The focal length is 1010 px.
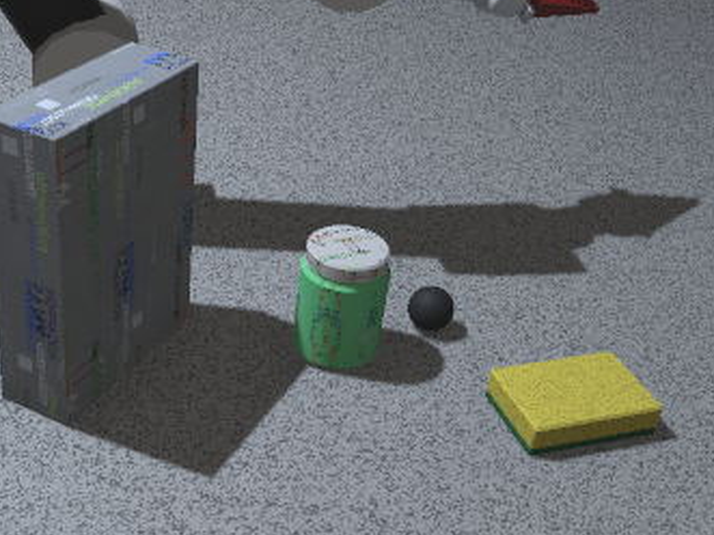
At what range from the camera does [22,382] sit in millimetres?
721

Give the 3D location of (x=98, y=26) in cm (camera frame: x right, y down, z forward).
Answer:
(-21.6, -20.1, 83.5)

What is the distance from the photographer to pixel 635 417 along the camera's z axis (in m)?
0.78

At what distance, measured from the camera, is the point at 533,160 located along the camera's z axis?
47.25 inches

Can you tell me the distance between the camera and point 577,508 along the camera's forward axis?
72.3cm

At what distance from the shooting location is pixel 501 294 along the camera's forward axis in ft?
3.11

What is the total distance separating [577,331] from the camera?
2.990 ft

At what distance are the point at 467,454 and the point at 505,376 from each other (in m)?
0.08

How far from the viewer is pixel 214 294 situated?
0.89 metres

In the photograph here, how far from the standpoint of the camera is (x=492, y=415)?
79.8cm

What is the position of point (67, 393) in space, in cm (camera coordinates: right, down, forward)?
(-20.6, 9.0, 70.8)
